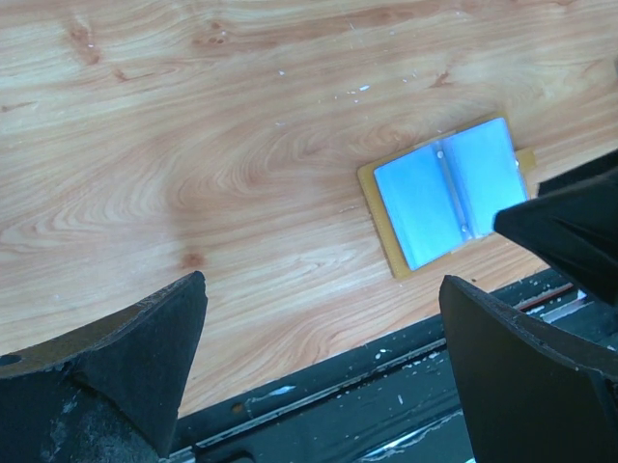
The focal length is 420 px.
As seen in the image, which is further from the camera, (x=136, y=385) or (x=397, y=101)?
(x=397, y=101)

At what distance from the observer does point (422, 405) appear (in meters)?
0.380

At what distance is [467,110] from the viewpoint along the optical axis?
37.4cm

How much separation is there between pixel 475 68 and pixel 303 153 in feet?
0.594

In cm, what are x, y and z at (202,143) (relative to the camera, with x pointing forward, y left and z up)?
(31.7, 8.0, 6.6)

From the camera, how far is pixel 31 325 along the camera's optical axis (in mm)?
296

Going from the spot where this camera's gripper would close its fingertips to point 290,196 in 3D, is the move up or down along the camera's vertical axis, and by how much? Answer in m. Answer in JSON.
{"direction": "up", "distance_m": 0.047}

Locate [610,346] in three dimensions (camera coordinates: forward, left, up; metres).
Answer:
(0.434, -0.328, -0.125)

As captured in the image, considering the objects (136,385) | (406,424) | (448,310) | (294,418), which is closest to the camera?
(136,385)

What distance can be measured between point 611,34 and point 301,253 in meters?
0.390

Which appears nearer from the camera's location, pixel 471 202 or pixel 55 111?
pixel 55 111

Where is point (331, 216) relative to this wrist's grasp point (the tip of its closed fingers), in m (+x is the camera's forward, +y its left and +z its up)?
(0.198, -0.014, 0.031)

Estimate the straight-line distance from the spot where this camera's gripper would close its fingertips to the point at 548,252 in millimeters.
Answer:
139

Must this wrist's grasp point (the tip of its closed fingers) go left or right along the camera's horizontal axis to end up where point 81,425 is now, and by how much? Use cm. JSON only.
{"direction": "left", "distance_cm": 4.5}

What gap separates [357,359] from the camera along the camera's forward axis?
0.364 metres

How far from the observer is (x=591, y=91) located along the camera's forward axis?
1.342ft

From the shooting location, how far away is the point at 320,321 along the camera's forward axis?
350mm

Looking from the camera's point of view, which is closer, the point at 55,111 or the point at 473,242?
the point at 55,111

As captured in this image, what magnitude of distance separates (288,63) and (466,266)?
23.9cm

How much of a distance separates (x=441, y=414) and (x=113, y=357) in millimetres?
372

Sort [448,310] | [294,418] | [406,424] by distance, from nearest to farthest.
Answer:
[448,310] → [294,418] → [406,424]

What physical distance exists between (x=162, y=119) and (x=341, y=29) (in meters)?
0.159

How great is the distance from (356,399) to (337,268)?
0.119m

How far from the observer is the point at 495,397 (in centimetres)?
10.0

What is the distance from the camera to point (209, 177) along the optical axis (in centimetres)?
32.0

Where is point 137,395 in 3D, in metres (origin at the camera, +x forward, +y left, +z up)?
(0.096, 0.039, -0.038)

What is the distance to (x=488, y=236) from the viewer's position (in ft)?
1.270
